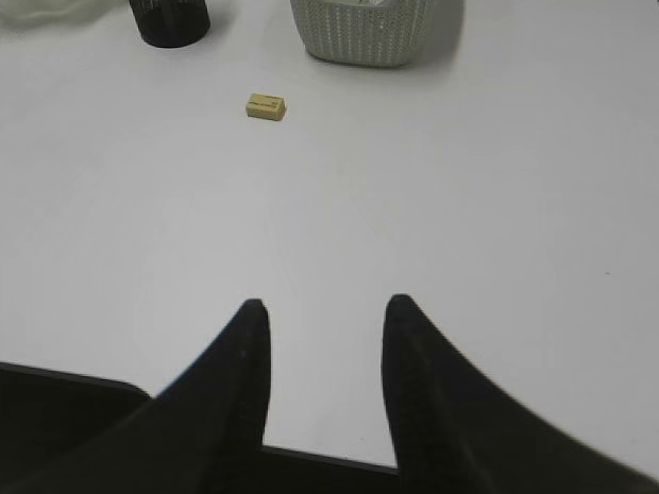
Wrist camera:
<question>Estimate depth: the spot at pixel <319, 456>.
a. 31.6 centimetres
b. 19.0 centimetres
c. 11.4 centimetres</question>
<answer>a</answer>
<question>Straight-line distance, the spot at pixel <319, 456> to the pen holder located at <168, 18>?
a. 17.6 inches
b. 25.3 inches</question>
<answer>a</answer>
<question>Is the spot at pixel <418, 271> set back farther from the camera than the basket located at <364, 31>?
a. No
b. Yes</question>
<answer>a</answer>
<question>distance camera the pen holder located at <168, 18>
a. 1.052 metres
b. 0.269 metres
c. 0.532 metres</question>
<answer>c</answer>
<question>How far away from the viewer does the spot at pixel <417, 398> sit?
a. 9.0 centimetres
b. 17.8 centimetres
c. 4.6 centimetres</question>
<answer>a</answer>
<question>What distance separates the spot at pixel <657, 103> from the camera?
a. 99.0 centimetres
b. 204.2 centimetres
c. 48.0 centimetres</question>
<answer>c</answer>
